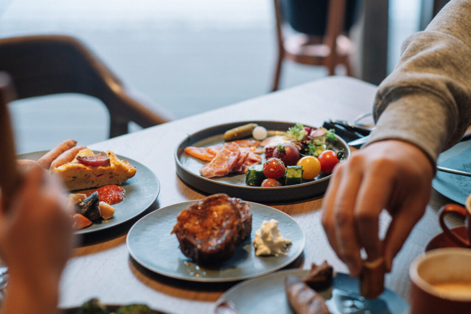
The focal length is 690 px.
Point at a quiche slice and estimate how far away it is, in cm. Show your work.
Position in the image: (92, 172)
Opposite edges: (51, 173), (134, 169)
Apparent span = √((134 - 51)² + (173 - 169)²) = 83 px
True span ≈ 11.2 cm
Depth = focal length · true span / apparent span = 690 · 11.2 / 83 = 93.1 cm
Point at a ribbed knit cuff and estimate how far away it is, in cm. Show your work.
Position in the image: (415, 122)
Opposite edges: (378, 119), (453, 125)
Apparent span = √((453 - 378)² + (125 - 119)²) = 75 px
True span ≈ 7.7 cm
Depth = focal length · true span / apparent span = 690 · 7.7 / 75 = 70.8 cm
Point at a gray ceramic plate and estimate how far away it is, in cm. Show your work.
Position in the image: (181, 267)
Opposite edges: (128, 246), (302, 248)
Apparent span = √((302 - 128)² + (248 - 246)²) = 174 px
True span ≈ 19.4 cm
Depth = focal length · true span / apparent span = 690 · 19.4 / 174 = 76.9 cm
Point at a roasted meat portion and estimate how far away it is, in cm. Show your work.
Position in the image: (213, 228)
Opposite edges: (180, 248), (248, 208)
Apparent span = √((248 - 180)² + (248 - 208)²) = 79 px
True span ≈ 8.7 cm
Depth = focal length · true span / apparent span = 690 · 8.7 / 79 = 76.0 cm
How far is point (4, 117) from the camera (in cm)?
52.1
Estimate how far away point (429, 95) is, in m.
0.73
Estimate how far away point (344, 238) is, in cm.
63.9
